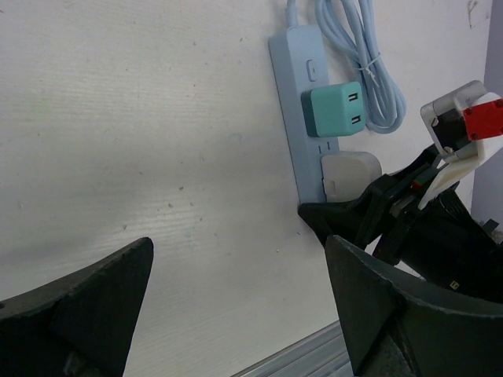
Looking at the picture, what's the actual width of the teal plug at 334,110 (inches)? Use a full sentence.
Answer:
The estimated width of the teal plug at 334,110 is 1.9 inches.
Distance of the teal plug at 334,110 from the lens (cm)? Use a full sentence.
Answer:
Seen from the camera, the teal plug at 334,110 lies at a depth of 24.2 centimeters.
